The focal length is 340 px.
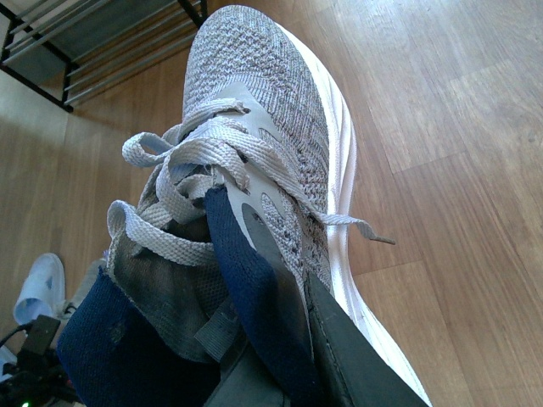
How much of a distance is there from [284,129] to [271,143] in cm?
1.8

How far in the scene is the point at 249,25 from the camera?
0.162 m

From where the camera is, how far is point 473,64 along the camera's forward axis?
565 mm

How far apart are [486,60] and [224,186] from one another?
2.135 feet

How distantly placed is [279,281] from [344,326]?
0.020 meters

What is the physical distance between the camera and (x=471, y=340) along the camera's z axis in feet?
1.510

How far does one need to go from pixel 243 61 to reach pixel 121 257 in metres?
0.107

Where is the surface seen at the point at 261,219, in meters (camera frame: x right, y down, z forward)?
(-0.003, 0.003, 0.085)

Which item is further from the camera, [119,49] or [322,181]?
[119,49]

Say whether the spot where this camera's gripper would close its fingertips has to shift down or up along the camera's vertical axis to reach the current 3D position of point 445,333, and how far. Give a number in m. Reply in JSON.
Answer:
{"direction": "down", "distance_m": 0.157}

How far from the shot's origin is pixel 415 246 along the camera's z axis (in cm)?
52.1

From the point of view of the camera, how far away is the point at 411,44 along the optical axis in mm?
619

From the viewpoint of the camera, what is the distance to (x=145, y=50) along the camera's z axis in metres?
1.057

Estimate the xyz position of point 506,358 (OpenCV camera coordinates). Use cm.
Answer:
(30.9, 19.9, 44.0)

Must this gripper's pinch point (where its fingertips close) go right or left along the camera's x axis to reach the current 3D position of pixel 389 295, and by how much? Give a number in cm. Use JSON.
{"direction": "right", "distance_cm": 17.1}

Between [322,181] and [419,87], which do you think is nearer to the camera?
[322,181]

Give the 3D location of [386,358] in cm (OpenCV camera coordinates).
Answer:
(4.3, 5.7, 12.7)

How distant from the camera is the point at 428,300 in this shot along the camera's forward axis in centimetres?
49.4

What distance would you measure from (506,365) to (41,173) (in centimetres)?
127.4

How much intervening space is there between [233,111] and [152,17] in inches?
47.34

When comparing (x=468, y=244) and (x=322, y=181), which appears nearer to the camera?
(x=322, y=181)

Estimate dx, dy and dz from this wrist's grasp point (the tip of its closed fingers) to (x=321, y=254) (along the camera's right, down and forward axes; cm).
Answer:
(1.0, -0.5, 2.3)

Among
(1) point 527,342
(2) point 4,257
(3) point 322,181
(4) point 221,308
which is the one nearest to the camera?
(4) point 221,308

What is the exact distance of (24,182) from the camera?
1.101 metres

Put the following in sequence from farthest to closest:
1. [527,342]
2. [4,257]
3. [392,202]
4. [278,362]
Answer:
[4,257], [392,202], [527,342], [278,362]

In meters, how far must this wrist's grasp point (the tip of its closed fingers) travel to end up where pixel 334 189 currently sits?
0.059

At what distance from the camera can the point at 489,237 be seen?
48.6 cm
